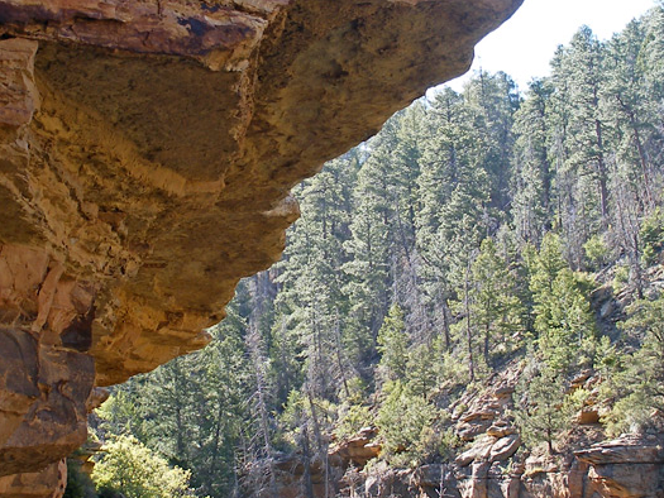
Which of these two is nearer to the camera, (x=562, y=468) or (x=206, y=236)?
(x=206, y=236)

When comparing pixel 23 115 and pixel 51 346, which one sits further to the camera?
pixel 51 346

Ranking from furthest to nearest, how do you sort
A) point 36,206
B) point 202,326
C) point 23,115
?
point 202,326, point 36,206, point 23,115

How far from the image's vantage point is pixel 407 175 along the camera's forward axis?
62.0m

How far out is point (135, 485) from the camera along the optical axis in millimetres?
24702

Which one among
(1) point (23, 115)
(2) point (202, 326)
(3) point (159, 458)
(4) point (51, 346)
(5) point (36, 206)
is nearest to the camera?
(1) point (23, 115)

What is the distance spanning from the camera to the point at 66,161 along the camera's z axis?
9415 millimetres

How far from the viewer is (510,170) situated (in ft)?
221

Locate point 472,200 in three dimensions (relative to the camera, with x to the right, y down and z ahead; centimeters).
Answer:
(891, -310, 5671)

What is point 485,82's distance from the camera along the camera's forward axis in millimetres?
73473

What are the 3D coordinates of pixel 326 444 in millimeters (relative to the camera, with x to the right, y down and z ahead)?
(-281, 9310, 41286)

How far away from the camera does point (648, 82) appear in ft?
199

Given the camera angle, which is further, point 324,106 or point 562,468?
point 562,468

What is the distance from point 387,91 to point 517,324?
119ft

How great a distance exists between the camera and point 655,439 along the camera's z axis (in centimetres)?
3132

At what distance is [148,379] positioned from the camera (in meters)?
44.5

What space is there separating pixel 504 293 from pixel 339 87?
37.9 m

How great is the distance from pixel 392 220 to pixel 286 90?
4934cm

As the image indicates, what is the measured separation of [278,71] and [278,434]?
36760mm

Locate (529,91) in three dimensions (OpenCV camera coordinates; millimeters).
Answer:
(16239, -13043, 74002)

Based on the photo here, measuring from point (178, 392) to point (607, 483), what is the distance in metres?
21.7

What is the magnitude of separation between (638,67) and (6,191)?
63658mm

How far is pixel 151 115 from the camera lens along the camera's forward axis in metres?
9.11
